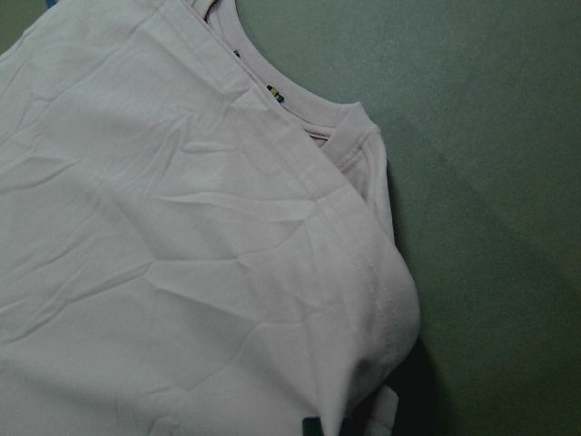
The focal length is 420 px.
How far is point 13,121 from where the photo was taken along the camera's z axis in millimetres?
372

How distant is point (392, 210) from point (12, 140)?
0.33 m

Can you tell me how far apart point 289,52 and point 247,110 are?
0.05 metres

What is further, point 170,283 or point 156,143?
point 156,143

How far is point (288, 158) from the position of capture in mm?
239

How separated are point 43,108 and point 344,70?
0.859 ft

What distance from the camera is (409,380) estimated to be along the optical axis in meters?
0.20

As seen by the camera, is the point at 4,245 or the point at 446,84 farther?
the point at 4,245

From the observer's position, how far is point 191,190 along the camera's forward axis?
26.6 cm

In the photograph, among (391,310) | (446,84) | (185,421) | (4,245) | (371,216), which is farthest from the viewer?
(4,245)

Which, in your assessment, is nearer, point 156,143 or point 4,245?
point 156,143

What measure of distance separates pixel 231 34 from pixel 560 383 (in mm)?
290

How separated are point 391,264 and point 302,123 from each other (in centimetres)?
11.9

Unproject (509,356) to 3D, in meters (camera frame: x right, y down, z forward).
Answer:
(0.099, 0.064, 0.191)

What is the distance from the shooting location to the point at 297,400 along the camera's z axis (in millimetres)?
187

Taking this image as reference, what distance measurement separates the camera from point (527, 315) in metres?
0.19

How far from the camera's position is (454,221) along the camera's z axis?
0.22m

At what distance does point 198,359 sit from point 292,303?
0.07 metres

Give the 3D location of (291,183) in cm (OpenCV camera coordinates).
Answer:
(0.0, -1.8, 23.1)

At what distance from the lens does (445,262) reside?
21.2cm

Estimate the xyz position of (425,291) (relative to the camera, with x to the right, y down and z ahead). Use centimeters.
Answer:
(6.7, 3.8, 21.2)

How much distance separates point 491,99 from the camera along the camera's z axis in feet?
0.75

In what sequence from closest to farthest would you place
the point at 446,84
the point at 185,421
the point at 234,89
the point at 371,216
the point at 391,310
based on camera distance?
the point at 391,310
the point at 371,216
the point at 185,421
the point at 446,84
the point at 234,89
